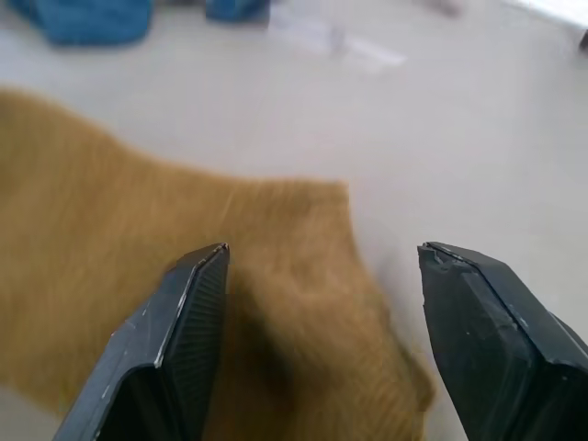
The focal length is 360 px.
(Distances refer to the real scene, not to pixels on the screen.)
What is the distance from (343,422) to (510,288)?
43 millimetres

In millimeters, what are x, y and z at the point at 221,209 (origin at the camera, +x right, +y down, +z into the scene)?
(-20, -3, 111)

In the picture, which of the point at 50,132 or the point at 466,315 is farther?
the point at 50,132

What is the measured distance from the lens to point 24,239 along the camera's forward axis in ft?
0.32

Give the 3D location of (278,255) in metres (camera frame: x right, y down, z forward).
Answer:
(-0.003, 0.010, 0.104)

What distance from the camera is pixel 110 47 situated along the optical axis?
0.21 meters

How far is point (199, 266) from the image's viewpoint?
7.7 centimetres

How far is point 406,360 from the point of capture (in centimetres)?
9.3

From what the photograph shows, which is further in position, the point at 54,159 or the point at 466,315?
the point at 54,159

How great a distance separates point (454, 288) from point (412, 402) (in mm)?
27

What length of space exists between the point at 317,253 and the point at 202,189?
0.04 meters

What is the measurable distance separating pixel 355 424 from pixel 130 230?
0.07 m

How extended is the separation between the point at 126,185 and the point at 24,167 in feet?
0.11

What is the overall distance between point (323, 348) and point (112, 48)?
0.21 m

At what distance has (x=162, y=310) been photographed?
0.215 feet

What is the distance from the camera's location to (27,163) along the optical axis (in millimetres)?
109

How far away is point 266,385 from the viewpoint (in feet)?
0.28

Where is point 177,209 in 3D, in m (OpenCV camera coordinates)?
(-0.033, -0.003, 0.108)

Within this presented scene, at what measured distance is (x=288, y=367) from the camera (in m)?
0.08

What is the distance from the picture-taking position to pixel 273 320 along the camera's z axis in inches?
3.45

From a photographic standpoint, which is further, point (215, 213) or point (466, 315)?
point (215, 213)
